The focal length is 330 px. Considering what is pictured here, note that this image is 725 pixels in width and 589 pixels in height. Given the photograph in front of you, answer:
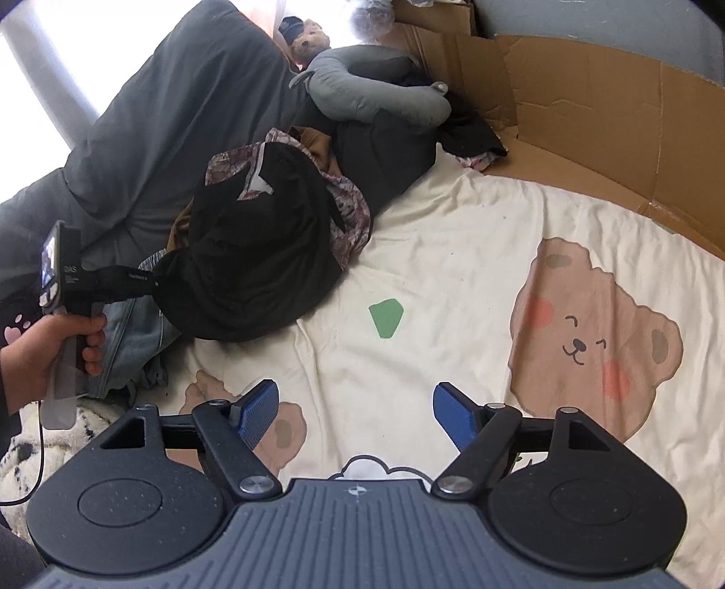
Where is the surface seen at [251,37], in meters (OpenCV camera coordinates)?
(-0.213, -0.534, 0.479)

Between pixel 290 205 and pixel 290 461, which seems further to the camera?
pixel 290 205

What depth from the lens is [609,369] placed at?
0.251 meters

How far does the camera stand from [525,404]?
273mm

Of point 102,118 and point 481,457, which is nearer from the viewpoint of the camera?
point 481,457

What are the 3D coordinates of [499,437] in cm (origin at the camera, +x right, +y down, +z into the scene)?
(3.4, 3.1, 7.4)

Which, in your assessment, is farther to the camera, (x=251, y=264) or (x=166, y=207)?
(x=166, y=207)

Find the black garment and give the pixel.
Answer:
(254, 253)

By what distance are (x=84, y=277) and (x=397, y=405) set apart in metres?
0.349

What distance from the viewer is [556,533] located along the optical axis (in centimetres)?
4.0

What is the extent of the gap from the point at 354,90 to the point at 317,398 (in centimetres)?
47.1

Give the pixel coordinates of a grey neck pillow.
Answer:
(372,91)

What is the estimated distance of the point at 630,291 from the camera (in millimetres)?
284

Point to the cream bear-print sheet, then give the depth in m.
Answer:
(453, 271), 0.394 m

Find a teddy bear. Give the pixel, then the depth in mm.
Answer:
(308, 41), 538 mm

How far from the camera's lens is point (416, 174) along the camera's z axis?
1.568 feet

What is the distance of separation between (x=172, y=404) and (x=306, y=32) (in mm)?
758

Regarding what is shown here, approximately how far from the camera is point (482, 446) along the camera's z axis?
7.1cm

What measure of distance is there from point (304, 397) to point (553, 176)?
0.508 metres

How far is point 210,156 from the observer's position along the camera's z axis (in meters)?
0.553

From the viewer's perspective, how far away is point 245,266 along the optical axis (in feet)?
1.419
